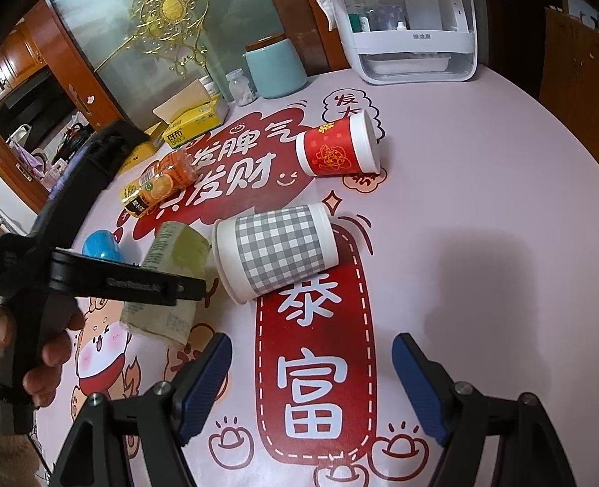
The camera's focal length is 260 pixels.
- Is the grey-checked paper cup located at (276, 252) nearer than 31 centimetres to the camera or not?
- yes
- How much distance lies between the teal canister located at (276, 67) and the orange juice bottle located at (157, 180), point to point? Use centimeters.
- about 31.4 centimetres
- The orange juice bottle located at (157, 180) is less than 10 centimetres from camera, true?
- no
